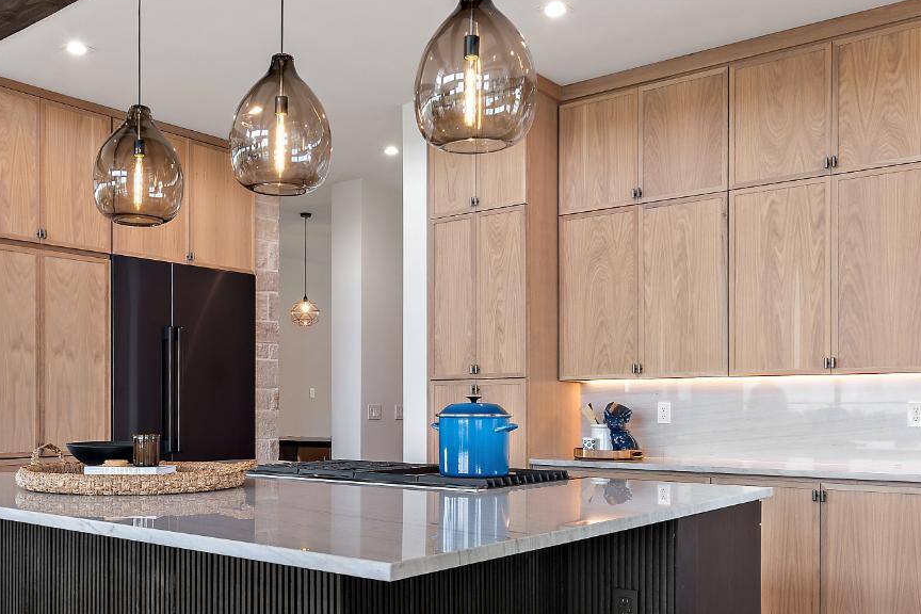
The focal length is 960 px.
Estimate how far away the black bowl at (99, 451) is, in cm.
272.5
